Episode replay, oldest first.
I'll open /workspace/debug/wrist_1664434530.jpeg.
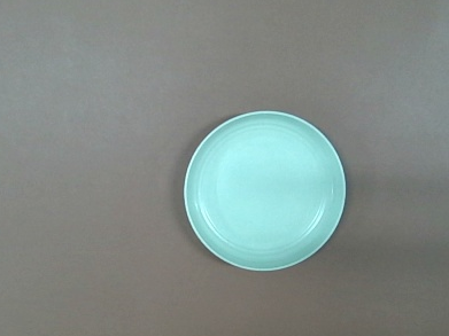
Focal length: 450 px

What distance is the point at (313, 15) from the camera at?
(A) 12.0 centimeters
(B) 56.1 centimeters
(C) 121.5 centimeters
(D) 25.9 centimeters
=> (B) 56.1 centimeters
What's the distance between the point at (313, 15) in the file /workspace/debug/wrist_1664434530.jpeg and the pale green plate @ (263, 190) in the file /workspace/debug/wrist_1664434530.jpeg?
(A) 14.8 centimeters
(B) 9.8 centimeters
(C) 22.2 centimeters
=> (C) 22.2 centimeters
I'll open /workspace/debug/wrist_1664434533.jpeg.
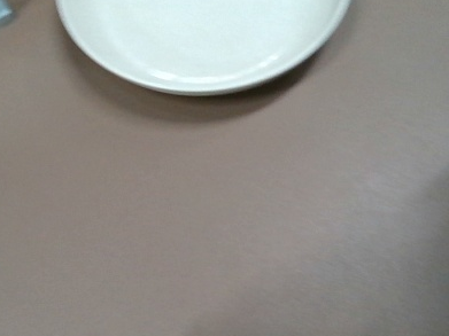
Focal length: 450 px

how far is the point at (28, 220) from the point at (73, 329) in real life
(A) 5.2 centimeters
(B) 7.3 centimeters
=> (B) 7.3 centimeters
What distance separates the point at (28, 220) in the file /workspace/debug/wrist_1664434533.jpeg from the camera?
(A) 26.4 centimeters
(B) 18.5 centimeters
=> (A) 26.4 centimeters
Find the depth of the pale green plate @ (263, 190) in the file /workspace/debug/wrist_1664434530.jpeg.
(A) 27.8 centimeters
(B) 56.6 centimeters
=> (B) 56.6 centimeters
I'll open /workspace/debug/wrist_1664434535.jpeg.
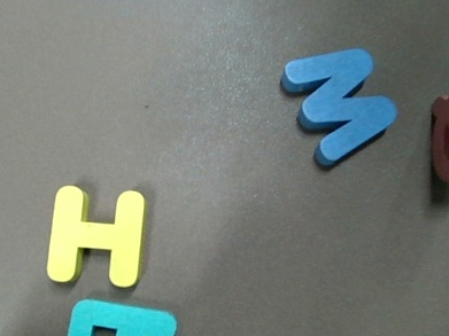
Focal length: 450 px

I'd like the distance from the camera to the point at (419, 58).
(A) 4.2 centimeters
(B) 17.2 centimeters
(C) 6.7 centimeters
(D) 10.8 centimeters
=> (B) 17.2 centimeters
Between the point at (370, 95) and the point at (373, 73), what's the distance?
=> 0.9 centimeters.
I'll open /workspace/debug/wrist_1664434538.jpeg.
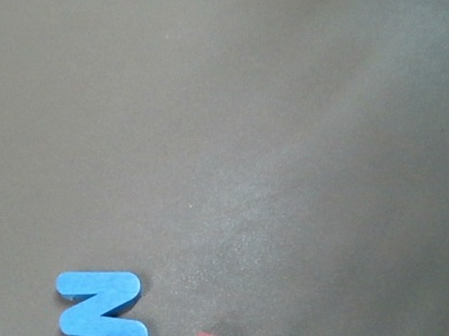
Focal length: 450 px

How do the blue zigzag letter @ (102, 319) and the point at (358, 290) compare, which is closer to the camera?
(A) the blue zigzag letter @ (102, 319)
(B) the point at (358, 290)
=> (A) the blue zigzag letter @ (102, 319)
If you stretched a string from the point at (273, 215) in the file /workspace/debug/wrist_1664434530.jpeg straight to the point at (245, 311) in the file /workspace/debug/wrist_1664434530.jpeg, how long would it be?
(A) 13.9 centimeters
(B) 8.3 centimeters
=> (A) 13.9 centimeters
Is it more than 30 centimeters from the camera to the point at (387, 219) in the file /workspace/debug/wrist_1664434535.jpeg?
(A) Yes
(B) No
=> (B) No
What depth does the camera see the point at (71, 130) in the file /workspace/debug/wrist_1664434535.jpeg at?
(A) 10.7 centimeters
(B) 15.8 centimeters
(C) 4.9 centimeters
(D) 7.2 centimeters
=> (B) 15.8 centimeters
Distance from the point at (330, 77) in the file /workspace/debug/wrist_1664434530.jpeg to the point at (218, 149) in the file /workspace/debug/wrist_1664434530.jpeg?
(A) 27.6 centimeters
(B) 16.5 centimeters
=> (B) 16.5 centimeters
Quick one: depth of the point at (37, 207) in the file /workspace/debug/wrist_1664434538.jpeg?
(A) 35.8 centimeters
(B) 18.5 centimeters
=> (B) 18.5 centimeters
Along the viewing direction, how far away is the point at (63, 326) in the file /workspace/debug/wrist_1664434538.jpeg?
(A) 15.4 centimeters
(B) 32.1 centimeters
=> (A) 15.4 centimeters
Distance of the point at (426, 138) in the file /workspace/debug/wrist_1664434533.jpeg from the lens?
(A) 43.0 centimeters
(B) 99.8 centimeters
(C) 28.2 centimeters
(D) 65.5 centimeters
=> (C) 28.2 centimeters
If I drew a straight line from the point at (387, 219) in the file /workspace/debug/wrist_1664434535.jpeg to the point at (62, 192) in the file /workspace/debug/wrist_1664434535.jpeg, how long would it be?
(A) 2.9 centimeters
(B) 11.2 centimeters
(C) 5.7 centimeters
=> (B) 11.2 centimeters
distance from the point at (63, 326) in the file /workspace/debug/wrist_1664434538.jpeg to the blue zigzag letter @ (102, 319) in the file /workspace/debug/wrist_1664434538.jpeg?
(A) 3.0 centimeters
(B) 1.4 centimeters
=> (B) 1.4 centimeters
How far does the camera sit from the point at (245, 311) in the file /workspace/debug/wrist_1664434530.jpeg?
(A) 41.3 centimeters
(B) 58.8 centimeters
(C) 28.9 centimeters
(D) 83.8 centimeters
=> (B) 58.8 centimeters
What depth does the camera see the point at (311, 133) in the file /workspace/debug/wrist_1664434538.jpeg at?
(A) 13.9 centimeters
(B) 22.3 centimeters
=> (B) 22.3 centimeters
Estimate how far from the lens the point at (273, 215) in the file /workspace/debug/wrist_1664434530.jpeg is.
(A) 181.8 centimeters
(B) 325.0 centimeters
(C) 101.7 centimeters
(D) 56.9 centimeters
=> (D) 56.9 centimeters
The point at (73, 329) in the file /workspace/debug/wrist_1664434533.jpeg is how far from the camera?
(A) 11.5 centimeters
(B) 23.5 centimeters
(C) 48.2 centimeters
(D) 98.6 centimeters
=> (B) 23.5 centimeters
